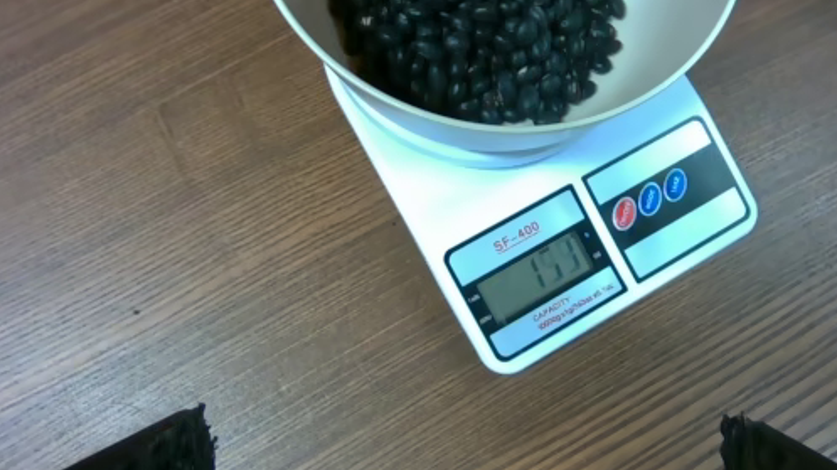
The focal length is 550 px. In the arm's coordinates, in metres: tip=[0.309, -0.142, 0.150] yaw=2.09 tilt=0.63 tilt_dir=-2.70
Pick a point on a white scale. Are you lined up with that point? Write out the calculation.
White scale: pixel (554, 238)
Spot straight below the gripper: (458, 381)
Error right in the image: about 0.043 m
Error up in the image: about 0.064 m
Image right, in the arm's axes = (cos(yaw), sin(yaw)) = (cos(2.09), sin(2.09)) = (-0.496, 0.868)
Image up, in the arm's axes = (-sin(yaw), cos(yaw)) = (-0.868, -0.496)
Move = error right * image right + error up * image up = 0.043 * (-0.496, 0.868) + 0.064 * (-0.868, -0.496) = (-0.077, 0.006) m
Target = tip + move = (0.309, -0.142) + (-0.077, 0.006) = (0.232, -0.136) m
Distance to move = sqrt((-0.077)^2 + 0.006^2) = 0.077 m
Lined up (within 0.02 m)? 0.077 >= 0.02, so no
